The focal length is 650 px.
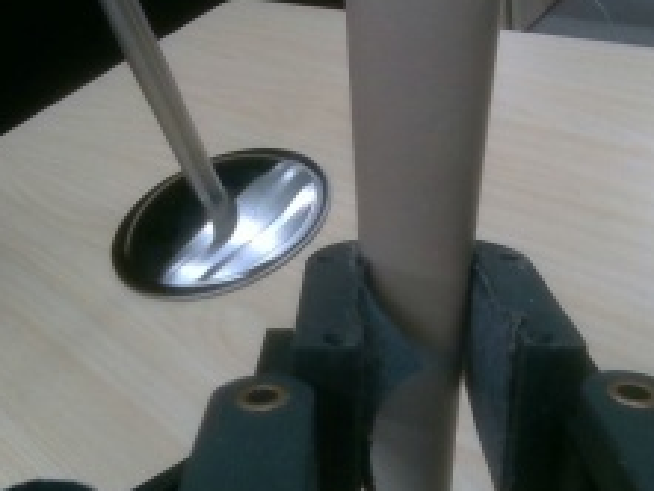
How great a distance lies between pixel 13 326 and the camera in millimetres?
394

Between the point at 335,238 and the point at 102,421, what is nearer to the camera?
the point at 102,421

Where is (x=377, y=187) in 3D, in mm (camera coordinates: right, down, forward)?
(6, -7, 82)

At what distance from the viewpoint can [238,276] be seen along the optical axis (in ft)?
1.212

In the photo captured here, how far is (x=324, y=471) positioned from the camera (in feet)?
0.248

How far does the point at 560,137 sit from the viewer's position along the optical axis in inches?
15.67

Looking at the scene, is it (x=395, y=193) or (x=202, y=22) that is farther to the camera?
(x=202, y=22)

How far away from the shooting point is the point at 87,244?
1.442ft

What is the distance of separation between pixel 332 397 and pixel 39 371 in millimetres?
331

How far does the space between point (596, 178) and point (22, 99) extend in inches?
31.21

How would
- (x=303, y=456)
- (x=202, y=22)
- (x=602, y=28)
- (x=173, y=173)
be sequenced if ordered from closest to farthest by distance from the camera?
(x=303, y=456)
(x=173, y=173)
(x=202, y=22)
(x=602, y=28)

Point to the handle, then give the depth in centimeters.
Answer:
(424, 105), 7.3 centimeters

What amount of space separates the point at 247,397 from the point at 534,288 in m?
0.041

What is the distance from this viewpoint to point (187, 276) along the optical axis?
0.379 metres

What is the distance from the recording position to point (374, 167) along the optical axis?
80mm

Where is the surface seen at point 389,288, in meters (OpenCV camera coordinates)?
(0.009, 0.006, 0.091)

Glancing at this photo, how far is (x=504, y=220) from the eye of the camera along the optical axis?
35.6 centimetres
